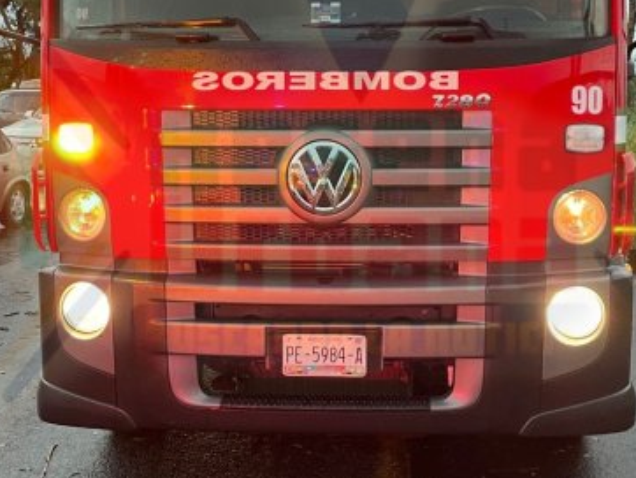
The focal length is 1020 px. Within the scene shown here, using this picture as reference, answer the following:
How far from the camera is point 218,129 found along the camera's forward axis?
148 inches

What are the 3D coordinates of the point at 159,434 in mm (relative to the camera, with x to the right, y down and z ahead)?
(-770, 949, 5018)

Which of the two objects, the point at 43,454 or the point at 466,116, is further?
the point at 43,454

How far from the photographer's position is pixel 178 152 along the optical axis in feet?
12.4

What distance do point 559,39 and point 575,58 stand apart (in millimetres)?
108

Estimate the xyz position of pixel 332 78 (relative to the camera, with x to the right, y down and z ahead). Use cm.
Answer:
(5, -58, 366)

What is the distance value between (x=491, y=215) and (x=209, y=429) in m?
1.33

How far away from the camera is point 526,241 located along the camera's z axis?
3.73 metres

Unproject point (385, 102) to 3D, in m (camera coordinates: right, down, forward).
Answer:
(0.25, -0.49, 3.66)

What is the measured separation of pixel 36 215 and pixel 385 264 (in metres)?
1.48

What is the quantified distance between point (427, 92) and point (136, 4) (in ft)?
4.06

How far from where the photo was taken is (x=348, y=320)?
12.3 ft

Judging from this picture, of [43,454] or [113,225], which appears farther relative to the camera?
[43,454]

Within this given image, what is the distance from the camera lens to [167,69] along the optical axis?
147 inches

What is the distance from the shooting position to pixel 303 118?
3.70m

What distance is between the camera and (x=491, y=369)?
12.2 ft

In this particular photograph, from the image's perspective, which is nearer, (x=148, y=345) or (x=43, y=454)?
(x=148, y=345)

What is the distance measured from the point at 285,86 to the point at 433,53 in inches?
21.7

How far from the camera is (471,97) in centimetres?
364

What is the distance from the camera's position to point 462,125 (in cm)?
368

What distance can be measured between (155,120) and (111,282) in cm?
63
